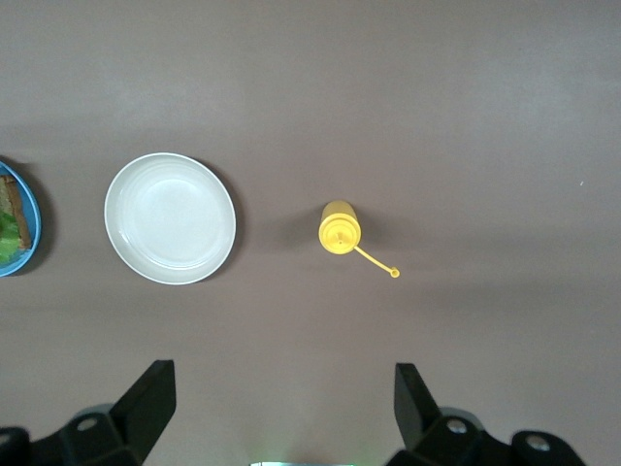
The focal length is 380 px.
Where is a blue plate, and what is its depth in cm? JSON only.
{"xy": [29, 203], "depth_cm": 57.5}
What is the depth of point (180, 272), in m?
0.580
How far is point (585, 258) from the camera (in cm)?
55.4
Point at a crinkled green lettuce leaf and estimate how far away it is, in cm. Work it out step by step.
Location: (10, 232)
Endpoints: (10, 216), (10, 259)
Apparent size = 259 - 216 = 43 px
Real size ≈ 6.9 cm
Distance = focal length × real size / apparent size = 380 × 6.9 / 43 = 61.0 cm
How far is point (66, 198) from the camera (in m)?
0.579
